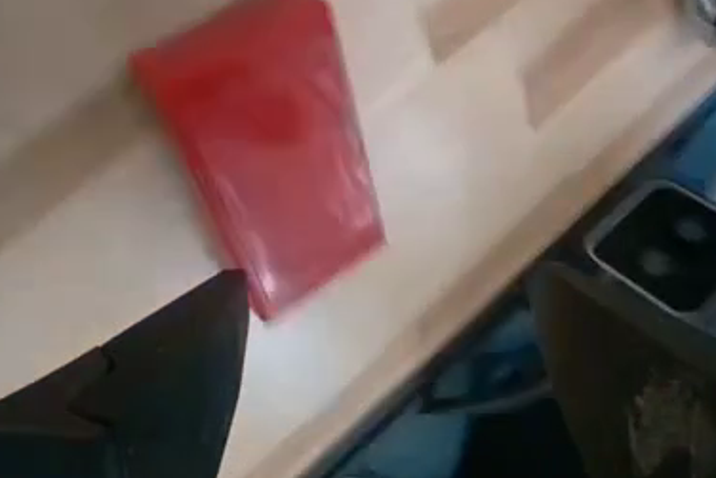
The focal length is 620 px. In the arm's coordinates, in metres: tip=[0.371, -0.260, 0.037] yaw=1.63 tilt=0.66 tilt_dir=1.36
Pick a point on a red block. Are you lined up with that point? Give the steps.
Red block: pixel (269, 145)
Where the gripper would land, going straight down: (307, 219)
Offset right in the image ≈ -0.008 m
Offset up in the image ≈ 0.019 m
Image right, in the arm's axes = (cos(yaw), sin(yaw)) = (cos(1.63), sin(1.63)) = (-0.059, 0.998)
Image up, in the arm's axes = (-sin(yaw), cos(yaw)) = (-0.998, -0.059)
Move = offset right * image right + offset up * image up = -0.008 * (-0.059, 0.998) + 0.019 * (-0.998, -0.059) = (-0.018, -0.009) m
Goal = tip + move = (0.371, -0.260) + (-0.018, -0.009) = (0.353, -0.269) m
Length of the move = sqrt((-0.018)^2 + (-0.009)^2) = 0.02012 m
Lined up (within 0.02 m)? 0.02012 >= 0.02, so no
